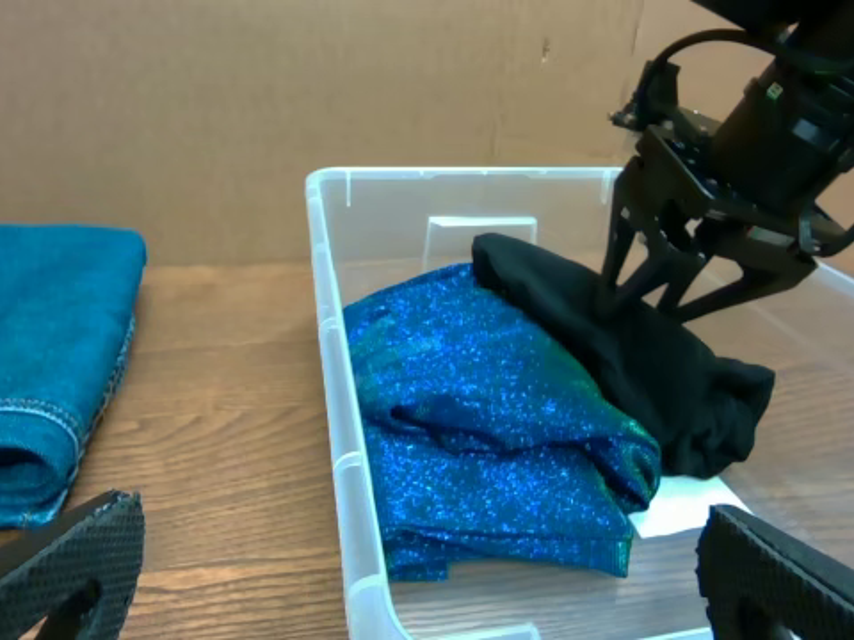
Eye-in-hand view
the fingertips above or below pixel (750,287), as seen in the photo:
below
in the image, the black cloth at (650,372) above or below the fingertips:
above
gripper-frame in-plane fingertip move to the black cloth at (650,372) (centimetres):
12.8 to the right, 9.3 down
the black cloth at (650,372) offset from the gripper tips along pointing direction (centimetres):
20.4
